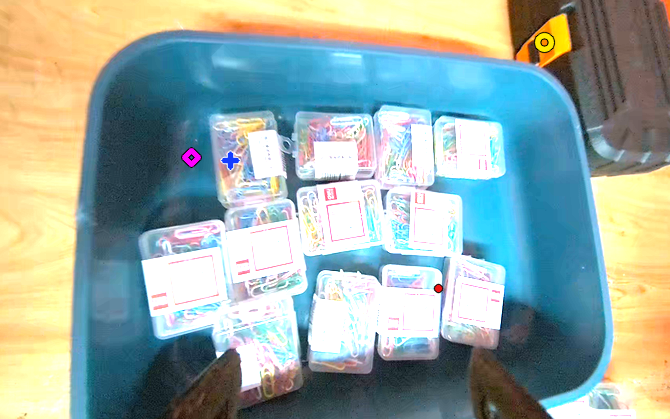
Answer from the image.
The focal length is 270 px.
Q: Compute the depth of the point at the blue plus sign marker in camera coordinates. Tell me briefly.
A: Around 21.7cm.
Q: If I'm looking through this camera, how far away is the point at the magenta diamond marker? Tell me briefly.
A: That's 22.8cm.
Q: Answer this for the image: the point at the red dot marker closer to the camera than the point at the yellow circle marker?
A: yes
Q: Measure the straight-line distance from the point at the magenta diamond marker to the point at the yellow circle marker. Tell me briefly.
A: Just about 35.4cm.
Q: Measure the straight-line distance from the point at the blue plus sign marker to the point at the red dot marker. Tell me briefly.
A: Just about 19.6cm.
